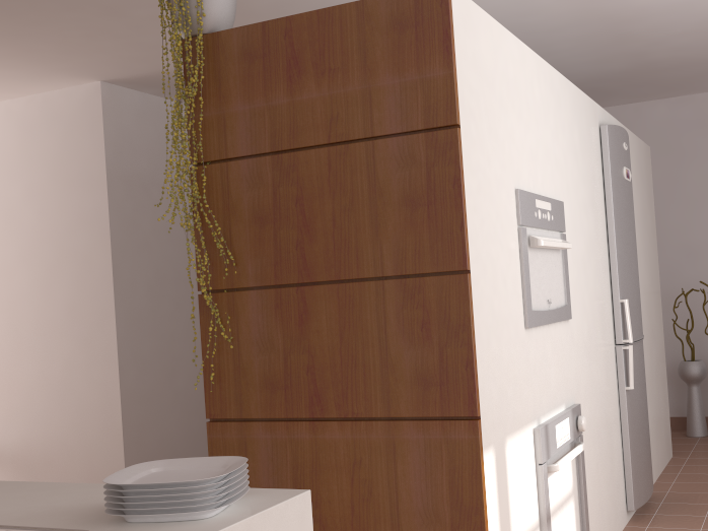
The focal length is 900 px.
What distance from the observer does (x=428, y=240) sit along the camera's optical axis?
2.49 m

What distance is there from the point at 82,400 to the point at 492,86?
11.5ft

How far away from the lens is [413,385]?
251cm

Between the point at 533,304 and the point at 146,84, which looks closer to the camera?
the point at 533,304

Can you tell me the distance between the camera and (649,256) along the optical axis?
17.7 feet

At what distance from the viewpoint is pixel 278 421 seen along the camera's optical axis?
8.90 feet

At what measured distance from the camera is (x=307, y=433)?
2666 millimetres

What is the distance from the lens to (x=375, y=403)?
2.57 m

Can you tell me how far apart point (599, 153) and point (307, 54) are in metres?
2.04

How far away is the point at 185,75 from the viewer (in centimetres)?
287

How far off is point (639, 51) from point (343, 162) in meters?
3.32

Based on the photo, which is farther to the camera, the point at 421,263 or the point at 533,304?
the point at 533,304

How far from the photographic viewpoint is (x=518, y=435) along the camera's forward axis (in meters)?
2.75

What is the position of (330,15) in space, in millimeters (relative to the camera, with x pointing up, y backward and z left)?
(726, -2637, 68)

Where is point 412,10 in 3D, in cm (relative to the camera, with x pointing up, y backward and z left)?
(71, -252, -16)

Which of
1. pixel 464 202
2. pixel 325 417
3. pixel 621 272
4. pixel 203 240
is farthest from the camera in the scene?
pixel 621 272

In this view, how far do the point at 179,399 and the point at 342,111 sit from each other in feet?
11.4

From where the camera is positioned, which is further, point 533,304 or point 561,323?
point 561,323

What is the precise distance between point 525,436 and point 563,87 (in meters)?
1.54

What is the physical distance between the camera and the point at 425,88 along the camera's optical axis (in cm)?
250

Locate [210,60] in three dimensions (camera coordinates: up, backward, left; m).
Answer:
(0.63, -2.83, 0.44)

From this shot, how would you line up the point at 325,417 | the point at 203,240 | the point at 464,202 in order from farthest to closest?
the point at 203,240 > the point at 325,417 > the point at 464,202

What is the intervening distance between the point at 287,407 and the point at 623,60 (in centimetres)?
374
